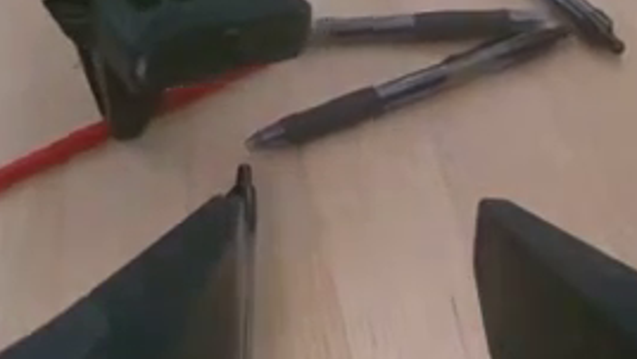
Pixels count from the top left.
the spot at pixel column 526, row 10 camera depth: 331 mm
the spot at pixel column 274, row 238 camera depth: 280 mm
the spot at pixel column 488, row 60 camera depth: 315 mm
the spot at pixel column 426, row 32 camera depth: 328 mm
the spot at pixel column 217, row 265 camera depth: 83 mm
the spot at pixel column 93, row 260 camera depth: 281 mm
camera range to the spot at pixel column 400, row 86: 309 mm
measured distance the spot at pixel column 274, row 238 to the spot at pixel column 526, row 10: 151 mm
